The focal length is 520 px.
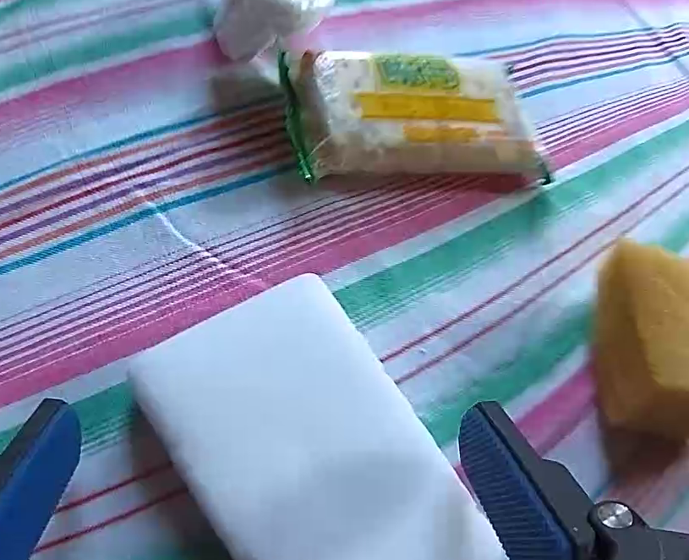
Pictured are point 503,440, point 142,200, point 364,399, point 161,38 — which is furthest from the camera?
point 161,38

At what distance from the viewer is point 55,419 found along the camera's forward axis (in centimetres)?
9.5

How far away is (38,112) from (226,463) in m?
0.14

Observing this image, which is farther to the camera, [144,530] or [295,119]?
[295,119]

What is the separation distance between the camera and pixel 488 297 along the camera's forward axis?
173 mm

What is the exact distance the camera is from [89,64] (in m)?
0.17

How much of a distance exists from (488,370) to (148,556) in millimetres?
114

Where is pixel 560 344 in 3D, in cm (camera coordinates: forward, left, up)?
(17.3, -7.7, -2.3)

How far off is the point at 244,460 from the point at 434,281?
0.09 metres

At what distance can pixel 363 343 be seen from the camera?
13.5cm

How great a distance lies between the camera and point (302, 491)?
112mm

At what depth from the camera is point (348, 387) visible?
12.6cm

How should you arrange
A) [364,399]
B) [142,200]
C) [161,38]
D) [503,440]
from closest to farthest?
[503,440] → [364,399] → [142,200] → [161,38]

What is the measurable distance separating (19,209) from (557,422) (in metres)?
0.19

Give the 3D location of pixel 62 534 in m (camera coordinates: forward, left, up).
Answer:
(0.107, 0.069, -0.067)

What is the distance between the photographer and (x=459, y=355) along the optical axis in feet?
0.53

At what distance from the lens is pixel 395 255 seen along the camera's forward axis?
17.0cm

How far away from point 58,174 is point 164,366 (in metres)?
0.08

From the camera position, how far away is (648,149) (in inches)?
9.65

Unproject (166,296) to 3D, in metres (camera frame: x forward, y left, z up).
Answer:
(0.143, 0.051, -0.005)

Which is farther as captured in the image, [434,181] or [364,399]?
[434,181]

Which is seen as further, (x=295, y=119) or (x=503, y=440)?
(x=295, y=119)

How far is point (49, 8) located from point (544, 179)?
225 millimetres
